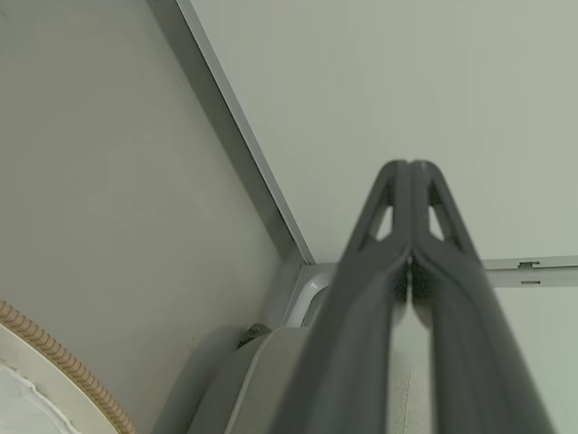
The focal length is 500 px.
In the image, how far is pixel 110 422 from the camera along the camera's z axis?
18.26 inches

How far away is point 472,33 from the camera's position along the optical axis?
1.919ft

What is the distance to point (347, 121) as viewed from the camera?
2.474 ft

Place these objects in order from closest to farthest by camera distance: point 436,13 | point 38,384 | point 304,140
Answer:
point 38,384, point 436,13, point 304,140

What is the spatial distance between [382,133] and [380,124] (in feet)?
0.056

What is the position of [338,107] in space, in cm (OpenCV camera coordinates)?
(7.4, -16.1, 74.3)

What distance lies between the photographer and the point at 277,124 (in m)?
0.801

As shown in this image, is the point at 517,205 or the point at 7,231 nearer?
the point at 7,231

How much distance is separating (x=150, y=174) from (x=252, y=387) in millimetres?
304

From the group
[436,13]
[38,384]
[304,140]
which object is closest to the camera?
[38,384]

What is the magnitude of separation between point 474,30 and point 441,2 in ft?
0.180

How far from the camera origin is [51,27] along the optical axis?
1.816 ft

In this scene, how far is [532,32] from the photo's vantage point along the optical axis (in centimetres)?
55.4

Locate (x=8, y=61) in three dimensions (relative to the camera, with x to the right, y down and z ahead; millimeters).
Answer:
(-262, -148, 517)

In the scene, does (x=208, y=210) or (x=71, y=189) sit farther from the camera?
(x=208, y=210)

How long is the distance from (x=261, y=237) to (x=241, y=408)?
0.333 meters

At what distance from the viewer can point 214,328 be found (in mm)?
830

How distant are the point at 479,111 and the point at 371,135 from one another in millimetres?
170

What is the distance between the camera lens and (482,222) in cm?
78.1

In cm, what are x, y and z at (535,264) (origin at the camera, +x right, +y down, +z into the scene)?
(42.1, 8.7, 81.5)

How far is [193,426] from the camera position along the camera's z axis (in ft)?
2.391

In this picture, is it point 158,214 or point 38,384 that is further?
point 158,214

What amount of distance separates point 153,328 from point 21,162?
0.277 m
